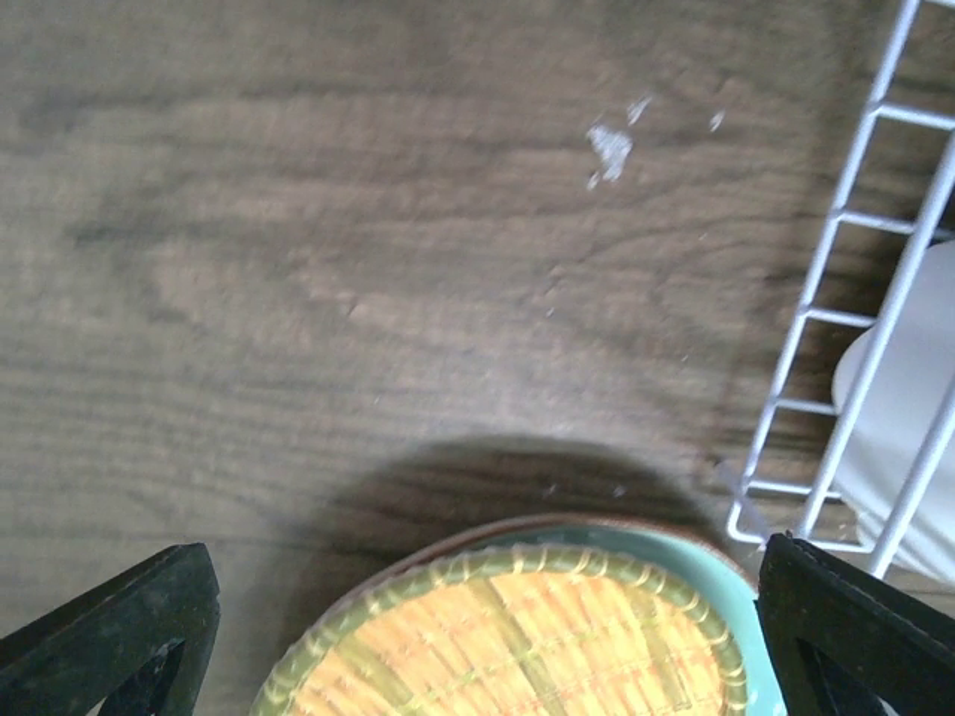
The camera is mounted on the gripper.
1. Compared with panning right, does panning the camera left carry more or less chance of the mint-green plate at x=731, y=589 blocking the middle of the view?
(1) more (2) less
(2) less
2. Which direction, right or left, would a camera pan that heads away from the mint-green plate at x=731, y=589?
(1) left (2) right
(1) left
